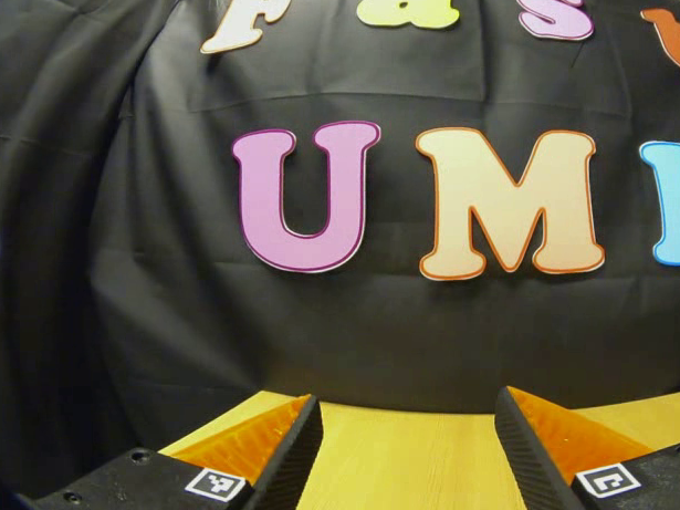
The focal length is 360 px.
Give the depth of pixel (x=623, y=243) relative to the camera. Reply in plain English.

I'd estimate 0.493m.

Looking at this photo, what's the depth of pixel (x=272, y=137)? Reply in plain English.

It's roughly 0.671m from the lens.

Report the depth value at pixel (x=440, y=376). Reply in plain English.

0.612m.

